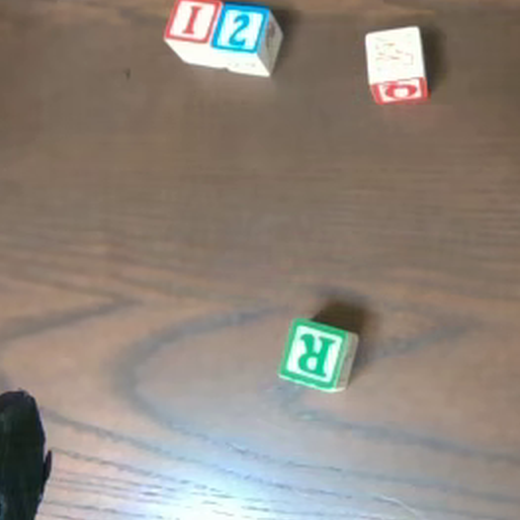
Depth reading at the red-edged block seen at column 196, row 10? Tell me briefly.
Answer:
Somewhere near 376 mm.
Looking at the green-edged cube, how wide is it? Tell me briefly.
Answer:
Around 35 mm across.
From where this photo was taken, how far away is the green-edged cube? Tell me briefly.
Answer:
313 mm from the camera.
